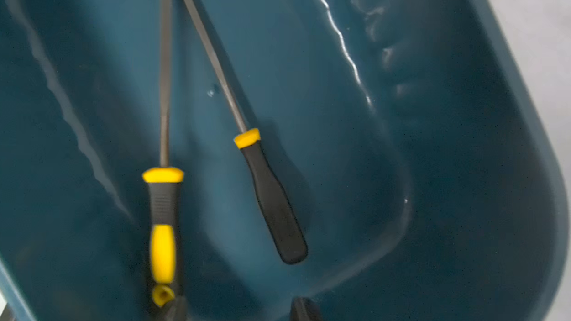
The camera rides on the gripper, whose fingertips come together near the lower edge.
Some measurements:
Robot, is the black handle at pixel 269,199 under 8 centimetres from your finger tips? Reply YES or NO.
YES.
